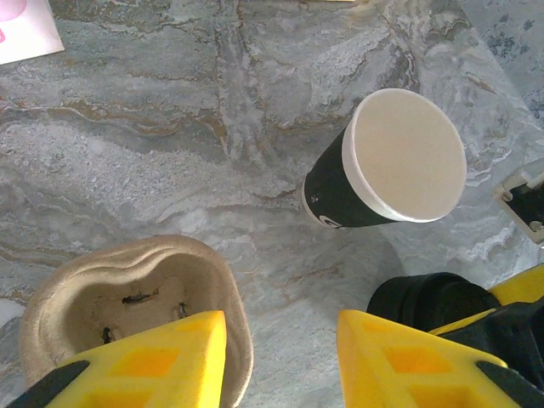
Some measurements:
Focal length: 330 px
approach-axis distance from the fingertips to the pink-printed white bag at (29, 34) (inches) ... 8
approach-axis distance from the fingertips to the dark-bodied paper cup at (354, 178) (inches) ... 5
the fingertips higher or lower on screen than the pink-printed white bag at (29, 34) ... lower
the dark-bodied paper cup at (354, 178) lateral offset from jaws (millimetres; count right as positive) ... 43
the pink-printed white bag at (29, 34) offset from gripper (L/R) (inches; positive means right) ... -7
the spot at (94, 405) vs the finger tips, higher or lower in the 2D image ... lower
